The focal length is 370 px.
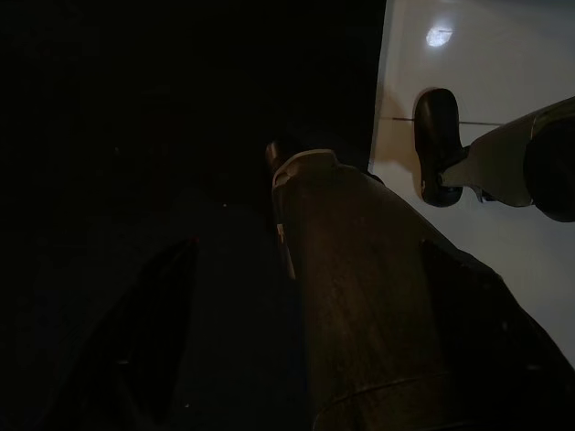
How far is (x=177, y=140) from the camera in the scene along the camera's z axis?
1.648 ft

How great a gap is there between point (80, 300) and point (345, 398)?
552mm

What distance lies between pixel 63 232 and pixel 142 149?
6.45 inches

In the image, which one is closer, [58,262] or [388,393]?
[388,393]

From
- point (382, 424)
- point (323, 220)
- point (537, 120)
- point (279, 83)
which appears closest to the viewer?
point (382, 424)

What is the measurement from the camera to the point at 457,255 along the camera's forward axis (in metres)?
0.094

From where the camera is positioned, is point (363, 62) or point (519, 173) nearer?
point (519, 173)

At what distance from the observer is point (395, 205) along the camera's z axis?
156mm

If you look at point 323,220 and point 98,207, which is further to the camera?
point 98,207

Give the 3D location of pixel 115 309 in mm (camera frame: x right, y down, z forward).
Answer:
(-36, 20, 77)

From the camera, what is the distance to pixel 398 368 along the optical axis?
91mm

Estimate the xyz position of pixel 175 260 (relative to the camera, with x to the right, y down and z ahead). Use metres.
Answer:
(-0.029, 0.011, 0.093)

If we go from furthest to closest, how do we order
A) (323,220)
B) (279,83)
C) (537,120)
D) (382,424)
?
1. (279,83)
2. (537,120)
3. (323,220)
4. (382,424)

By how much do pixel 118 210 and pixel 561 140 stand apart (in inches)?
19.76

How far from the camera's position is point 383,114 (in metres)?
0.552

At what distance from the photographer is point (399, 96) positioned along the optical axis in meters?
0.545

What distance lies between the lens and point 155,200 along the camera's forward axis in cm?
51.6

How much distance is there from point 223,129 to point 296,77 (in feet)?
0.409

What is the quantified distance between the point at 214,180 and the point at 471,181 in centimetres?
34.1

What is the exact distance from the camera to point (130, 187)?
507mm

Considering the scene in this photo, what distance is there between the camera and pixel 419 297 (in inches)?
4.19

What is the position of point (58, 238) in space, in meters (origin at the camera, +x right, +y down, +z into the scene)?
(-0.322, 0.032, 0.514)

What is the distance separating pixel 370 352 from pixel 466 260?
0.034m
